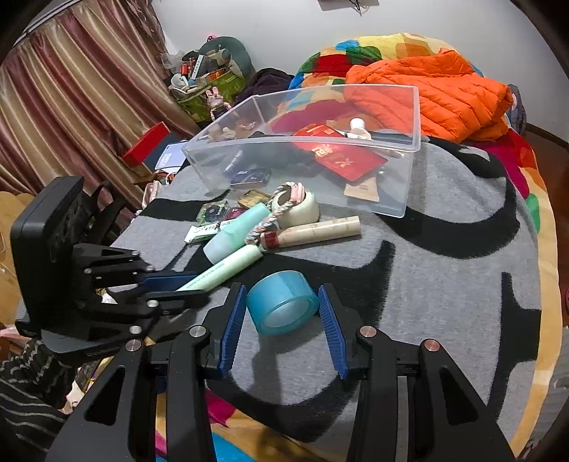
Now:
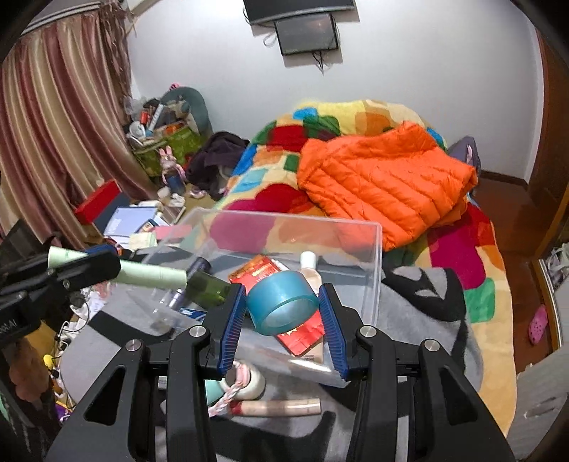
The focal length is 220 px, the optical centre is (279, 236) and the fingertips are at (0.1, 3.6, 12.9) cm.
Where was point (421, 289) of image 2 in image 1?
[464, 148]
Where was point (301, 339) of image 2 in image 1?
[353, 171]
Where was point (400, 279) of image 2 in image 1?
[443, 142]
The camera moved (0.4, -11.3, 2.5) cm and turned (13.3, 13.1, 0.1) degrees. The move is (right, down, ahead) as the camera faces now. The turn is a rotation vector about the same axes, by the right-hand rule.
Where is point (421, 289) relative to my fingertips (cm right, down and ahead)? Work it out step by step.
In image 1: (464, 148)
Lens distortion: too large to triangulate
Estimated depth ≈ 20.6 cm
Right of the camera ≈ 16.0 cm
Down from the camera ≈ 6.0 cm
Offset = (right, down, depth) − fingertips = (16.0, 6.0, 20.6) − (0.1, 3.6, 12.9) = (15.9, 2.4, 7.7) cm
Is that point where the fingertips would close? no
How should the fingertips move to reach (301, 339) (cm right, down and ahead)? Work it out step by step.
In image 1: (353, 171)
Lens distortion: too large to triangulate
Estimated depth ≈ 19.0 cm
Right of the camera ≈ 2.0 cm
Down from the camera ≈ 9.7 cm
Offset = (right, down, depth) − fingertips = (2.0, 9.7, 19.0) − (0.1, 3.6, 12.9) = (1.9, 6.1, 6.1) cm
Is that point where the fingertips would close? no
